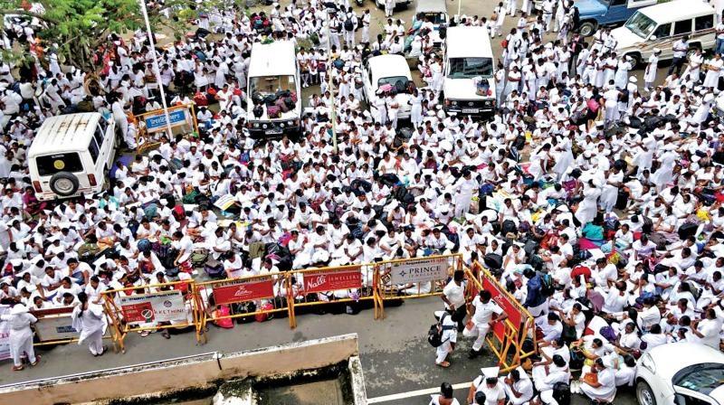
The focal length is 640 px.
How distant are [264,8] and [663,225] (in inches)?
740

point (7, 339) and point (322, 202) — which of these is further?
point (322, 202)

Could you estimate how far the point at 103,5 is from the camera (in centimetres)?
1677

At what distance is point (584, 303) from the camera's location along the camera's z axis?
10023mm

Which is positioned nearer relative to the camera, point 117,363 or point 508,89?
point 117,363

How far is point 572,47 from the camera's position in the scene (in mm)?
18688

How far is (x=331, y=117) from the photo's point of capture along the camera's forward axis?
597 inches

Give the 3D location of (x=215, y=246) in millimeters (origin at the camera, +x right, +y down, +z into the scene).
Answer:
(-2714, 815, 11797)

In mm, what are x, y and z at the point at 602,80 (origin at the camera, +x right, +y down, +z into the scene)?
(6765, -3427, 17891)

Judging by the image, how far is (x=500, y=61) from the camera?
65.8 feet

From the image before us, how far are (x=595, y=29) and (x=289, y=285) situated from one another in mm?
15519

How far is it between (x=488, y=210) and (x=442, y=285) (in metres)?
2.17

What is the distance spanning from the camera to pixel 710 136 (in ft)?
45.9

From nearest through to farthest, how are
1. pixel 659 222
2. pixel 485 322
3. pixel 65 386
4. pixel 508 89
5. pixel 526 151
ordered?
pixel 65 386 < pixel 485 322 < pixel 659 222 < pixel 526 151 < pixel 508 89

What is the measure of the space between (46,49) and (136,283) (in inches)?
401

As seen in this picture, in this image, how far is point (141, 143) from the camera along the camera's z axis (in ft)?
54.6

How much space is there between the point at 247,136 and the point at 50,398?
33.4ft

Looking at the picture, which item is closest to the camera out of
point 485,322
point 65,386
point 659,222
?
point 65,386

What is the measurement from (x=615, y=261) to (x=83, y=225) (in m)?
10.0

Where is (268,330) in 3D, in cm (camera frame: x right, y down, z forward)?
(-153, 210, 1041)

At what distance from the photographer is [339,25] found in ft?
71.3

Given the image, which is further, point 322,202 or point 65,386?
point 322,202

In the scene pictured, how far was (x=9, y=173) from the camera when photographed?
591 inches
